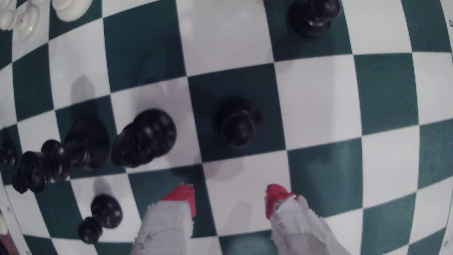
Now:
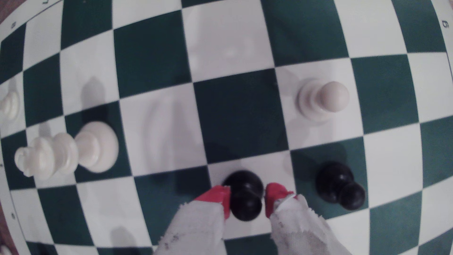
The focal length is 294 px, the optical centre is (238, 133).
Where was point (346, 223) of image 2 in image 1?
[328, 68]
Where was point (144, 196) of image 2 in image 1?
[110, 36]
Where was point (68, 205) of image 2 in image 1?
[36, 69]
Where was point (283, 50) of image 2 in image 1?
out of view
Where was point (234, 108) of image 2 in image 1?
out of view
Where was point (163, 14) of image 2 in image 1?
out of view
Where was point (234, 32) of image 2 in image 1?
out of view
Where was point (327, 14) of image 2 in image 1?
out of view
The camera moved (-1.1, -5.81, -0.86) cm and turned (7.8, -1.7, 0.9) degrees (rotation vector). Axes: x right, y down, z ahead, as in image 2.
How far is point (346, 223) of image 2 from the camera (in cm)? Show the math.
In image 1: (328, 68)
Lens distortion: too large to triangulate
Depth by eye ≈ 13.1 cm
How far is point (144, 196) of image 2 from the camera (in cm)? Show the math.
In image 1: (110, 36)
Lens distortion: too large to triangulate
Depth by eye ≈ 13.2 cm
